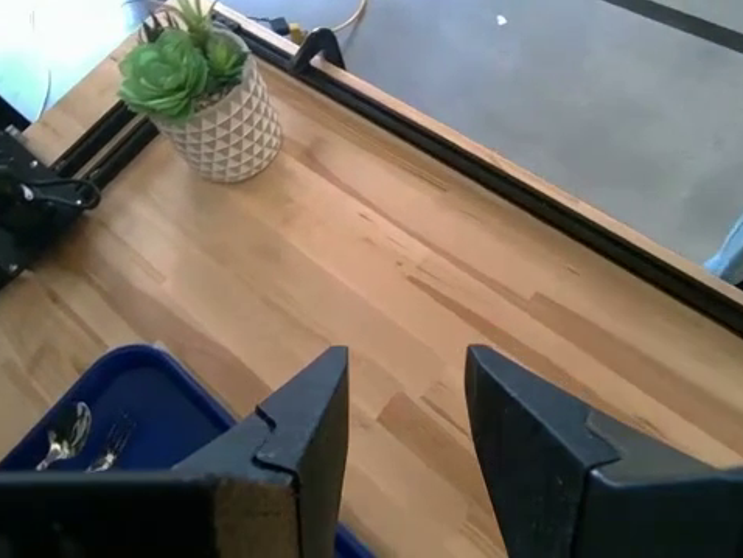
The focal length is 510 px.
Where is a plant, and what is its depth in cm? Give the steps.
Position in the image: (181, 67)
Edge pixels: (122, 100), (217, 33)
Apparent span = √((217 - 122)² + (100 - 33)²) = 116 px
Physical span ≈ 12.2 cm
Depth = focal length · physical span / apparent span = 510 · 12.2 / 116 = 53.6 cm
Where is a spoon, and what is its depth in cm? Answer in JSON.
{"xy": [70, 423], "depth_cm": 54.3}
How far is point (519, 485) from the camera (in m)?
0.078
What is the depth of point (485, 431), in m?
0.092
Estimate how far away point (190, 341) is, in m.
0.564
